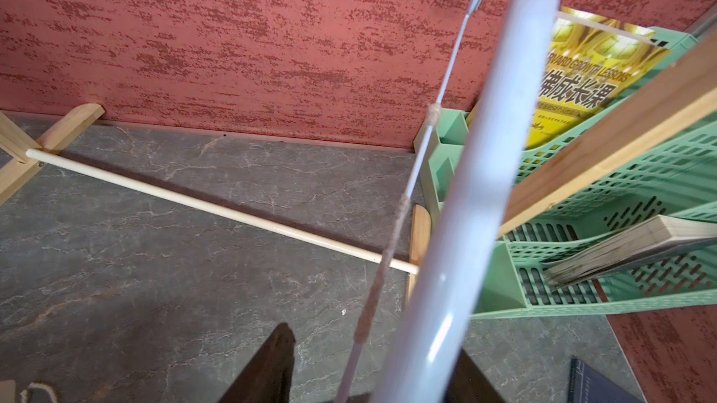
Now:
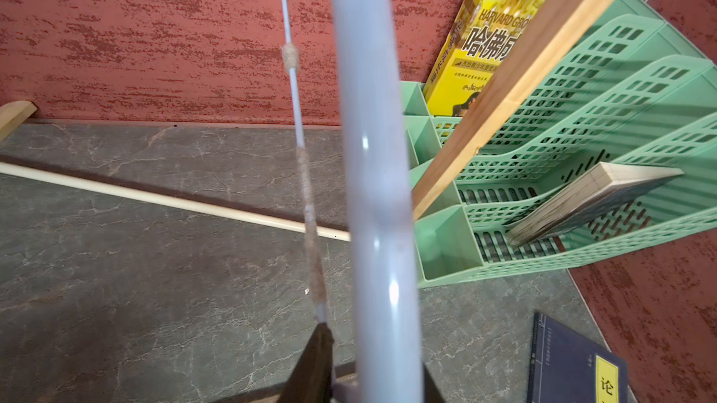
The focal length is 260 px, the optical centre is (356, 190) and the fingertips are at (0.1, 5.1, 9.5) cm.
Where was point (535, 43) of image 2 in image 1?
[639, 120]
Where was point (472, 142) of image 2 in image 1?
[548, 199]
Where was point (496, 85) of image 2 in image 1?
[583, 148]
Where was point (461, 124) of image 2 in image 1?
[534, 176]
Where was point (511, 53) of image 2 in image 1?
[604, 120]
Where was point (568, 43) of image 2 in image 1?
[678, 126]
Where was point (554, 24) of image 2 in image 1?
[665, 107]
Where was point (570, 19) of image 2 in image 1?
[688, 107]
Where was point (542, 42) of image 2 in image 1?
[649, 121]
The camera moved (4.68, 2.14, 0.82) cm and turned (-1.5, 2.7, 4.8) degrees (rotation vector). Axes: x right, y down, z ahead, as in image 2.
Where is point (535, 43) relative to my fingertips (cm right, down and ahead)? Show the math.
Match in image 1: (639, 120)
Lens distortion: small
Corrected for the turn = (639, 120) rotated by (1.5, -2.7, -4.8) degrees = (609, 94)
Disparity in x = 609 − 535 = 74 px
Pixels from centre = 609 − 356 = 253 px
Depth = (focal length × move right − pixels from centre × move ahead) / disparity = (260 × 4.68 − 253 × 0.82) / 74 = (1216.8 − 207.46) / 74 = 1009.34 / 74 = 13.6 cm
Right of the camera ≈ 9.4 cm
Down from the camera ≈ -7.2 cm
Offset = (right, down, depth) − fingertips = (9.4, -7.2, 13.6) − (0.1, 5.1, 9.5) = (9.3, -12.3, 4.1) cm
Would the fingertips close on that exact spot? no
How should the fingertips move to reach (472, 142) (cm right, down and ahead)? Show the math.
Match in image 1: (548, 199)
Lens distortion: small
Corrected for the turn = (548, 199) rotated by (1.5, -2.7, -4.8) degrees = (530, 177)
Disparity in x = 530 − 472 = 58 px
Pixels from centre = 530 − 356 = 174 px
Depth = (focal length × move right − pixels from centre × move ahead) / disparity = (260 × 4.68 − 174 × 0.82) / 58 = (1216.8 − 142.68) / 58 = 1074.12 / 58 = 18.5 cm
Right of the camera ≈ 8.3 cm
Down from the camera ≈ -3.2 cm
Offset = (right, down, depth) − fingertips = (8.3, -3.2, 18.5) − (0.1, 5.1, 9.5) = (8.2, -8.3, 9.0) cm
Would the fingertips close on that exact spot? no
